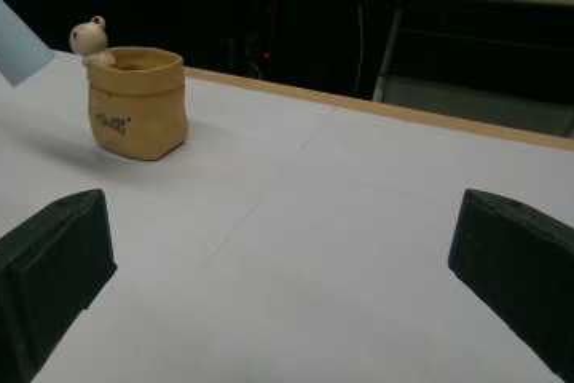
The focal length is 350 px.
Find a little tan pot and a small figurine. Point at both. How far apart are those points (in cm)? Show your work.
Little tan pot: pixel (136, 91), depth ≈ 25.9 cm
Small figurine: pixel (88, 43), depth ≈ 25.6 cm
Offset across the image ≈ 5.0 cm
Depth offset = 25.9 − 25.6 = 0.3 cm
Distance = √(offset across the image² + depth offset²) = √(5.0² + 0.3²) = 5.0 cm
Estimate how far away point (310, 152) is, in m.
0.317
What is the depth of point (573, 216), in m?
0.246
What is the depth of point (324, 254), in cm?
21.0
